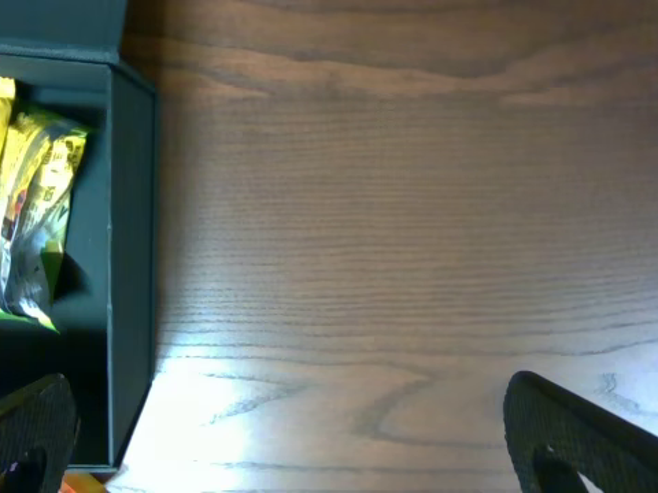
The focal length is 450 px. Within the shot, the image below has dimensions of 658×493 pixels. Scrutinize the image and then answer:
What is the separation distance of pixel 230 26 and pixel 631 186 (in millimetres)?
268

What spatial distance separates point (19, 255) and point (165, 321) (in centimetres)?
8.9

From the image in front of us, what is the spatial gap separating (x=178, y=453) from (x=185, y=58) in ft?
0.811

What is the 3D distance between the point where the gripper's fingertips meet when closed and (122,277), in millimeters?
134

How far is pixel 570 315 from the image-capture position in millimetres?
316

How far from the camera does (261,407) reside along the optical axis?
28.9 cm

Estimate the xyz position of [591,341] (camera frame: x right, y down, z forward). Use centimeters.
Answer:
(17.9, 6.5, 32.4)

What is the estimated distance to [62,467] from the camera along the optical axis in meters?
0.086

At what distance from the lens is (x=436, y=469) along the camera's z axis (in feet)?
1.060

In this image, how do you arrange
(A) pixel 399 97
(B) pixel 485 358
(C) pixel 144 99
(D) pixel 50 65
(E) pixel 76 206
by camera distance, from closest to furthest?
(D) pixel 50 65
(C) pixel 144 99
(E) pixel 76 206
(A) pixel 399 97
(B) pixel 485 358

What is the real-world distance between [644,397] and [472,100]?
0.822 feet

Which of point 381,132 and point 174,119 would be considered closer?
point 174,119

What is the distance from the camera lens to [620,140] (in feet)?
0.970

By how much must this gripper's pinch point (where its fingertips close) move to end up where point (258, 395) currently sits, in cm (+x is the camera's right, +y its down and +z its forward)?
(-3.6, 6.2, 19.2)

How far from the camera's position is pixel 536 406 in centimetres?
8.8

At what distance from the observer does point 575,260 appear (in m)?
0.308

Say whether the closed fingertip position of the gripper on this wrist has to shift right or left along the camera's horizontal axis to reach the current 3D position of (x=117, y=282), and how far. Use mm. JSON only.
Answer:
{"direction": "left", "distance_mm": 84}

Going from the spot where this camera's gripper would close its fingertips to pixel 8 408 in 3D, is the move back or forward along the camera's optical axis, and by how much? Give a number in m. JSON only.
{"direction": "back", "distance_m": 0.025}

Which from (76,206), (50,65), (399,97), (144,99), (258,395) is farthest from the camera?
(258,395)

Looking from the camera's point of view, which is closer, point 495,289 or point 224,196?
point 224,196

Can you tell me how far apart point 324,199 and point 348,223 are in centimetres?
2.2

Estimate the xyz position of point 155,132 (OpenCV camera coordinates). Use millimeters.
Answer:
(-97, -64, 238)

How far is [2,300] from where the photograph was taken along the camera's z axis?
0.210 meters

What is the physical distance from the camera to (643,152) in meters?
0.301

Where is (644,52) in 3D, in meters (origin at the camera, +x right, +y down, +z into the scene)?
(0.189, -0.117, 0.287)

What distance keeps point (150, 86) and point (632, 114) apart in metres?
0.288

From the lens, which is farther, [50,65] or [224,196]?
[224,196]
